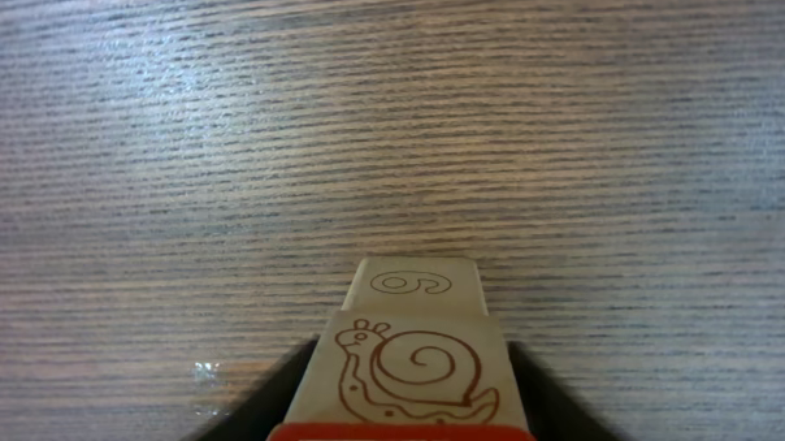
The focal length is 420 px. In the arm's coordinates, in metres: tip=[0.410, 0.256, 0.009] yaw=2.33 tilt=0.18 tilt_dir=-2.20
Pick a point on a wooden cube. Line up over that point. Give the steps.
Wooden cube: at (419, 285)
Where the gripper would land: (414, 314)
Error right in the picture ≈ 0.002 m
Error up in the picture ≈ 0.018 m
Picture right, in the arm's axes = (cos(yaw), sin(yaw)) = (cos(2.33), sin(2.33)) = (-0.688, 0.725)
Picture up, in the arm's axes = (-sin(yaw), cos(yaw)) = (-0.725, -0.688)
Move = error right · picture right + error up · picture up = 0.002 · (-0.688, 0.725) + 0.018 · (-0.725, -0.688) = (-0.014, -0.011) m
New position = tip + move = (0.410, 0.256) + (-0.014, -0.011) = (0.396, 0.245) m
Distance to move = √((-0.014)² + (-0.011)²) = 0.018 m
Lined up to begin with (within 0.02 m)? 0.018 < 0.02, so yes
